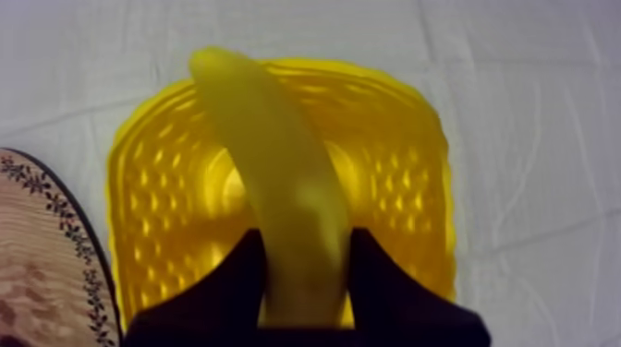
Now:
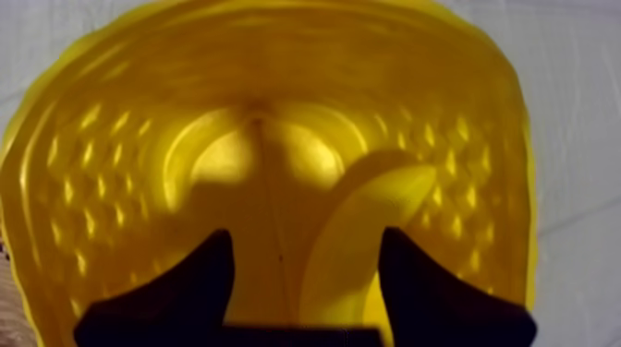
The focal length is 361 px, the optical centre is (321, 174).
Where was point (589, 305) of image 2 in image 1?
[553, 317]
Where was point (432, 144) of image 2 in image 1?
[396, 167]
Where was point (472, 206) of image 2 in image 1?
[419, 208]
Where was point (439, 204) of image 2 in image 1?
[400, 209]
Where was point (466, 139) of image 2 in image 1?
[415, 162]
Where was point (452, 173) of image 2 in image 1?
[407, 186]
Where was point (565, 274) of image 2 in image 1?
[527, 286]
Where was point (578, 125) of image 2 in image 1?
[539, 159]
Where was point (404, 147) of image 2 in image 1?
[379, 170]
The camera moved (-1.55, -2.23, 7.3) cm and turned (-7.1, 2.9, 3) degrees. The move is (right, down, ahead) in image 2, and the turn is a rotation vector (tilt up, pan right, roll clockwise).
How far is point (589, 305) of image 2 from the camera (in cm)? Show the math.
In image 1: (553, 317)
Lens distortion: too large to triangulate
Estimated depth ≈ 24.7 cm
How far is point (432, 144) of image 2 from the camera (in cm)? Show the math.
In image 1: (396, 167)
Lens distortion: small
Without the rotation = (396, 167) rotated by (7.1, -2.9, -3) degrees = (376, 119)
Parallax in x = 376 - 432 = -56 px
Pixels from centre = 376 - 321 = 55 px
Depth = (focal length * move right - pixels from centre * move ahead) / parallax = (361 * (-1.55) - 55 * 7.3) / (-56) = (-559.55 - 401.5) / (-56) = -961.05 / (-56) = 17.2 cm
